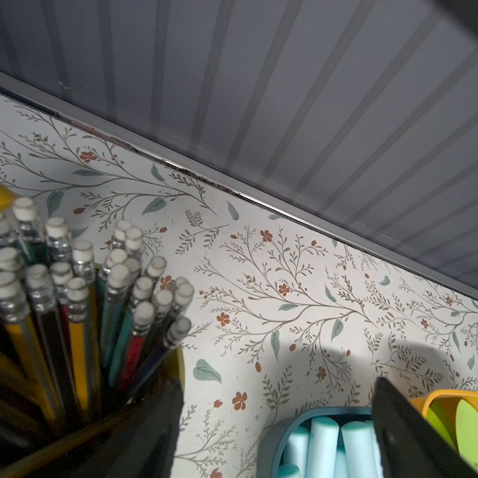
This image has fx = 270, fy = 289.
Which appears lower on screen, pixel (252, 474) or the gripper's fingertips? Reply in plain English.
Pixel (252, 474) is lower in the 2D image.
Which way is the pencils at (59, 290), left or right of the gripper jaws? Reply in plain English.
Left, that's it.
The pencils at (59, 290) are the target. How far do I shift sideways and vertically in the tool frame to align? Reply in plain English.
It's 8.8 cm to the left and 2.1 cm up in the gripper's frame.
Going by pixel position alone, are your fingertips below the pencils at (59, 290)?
Yes.
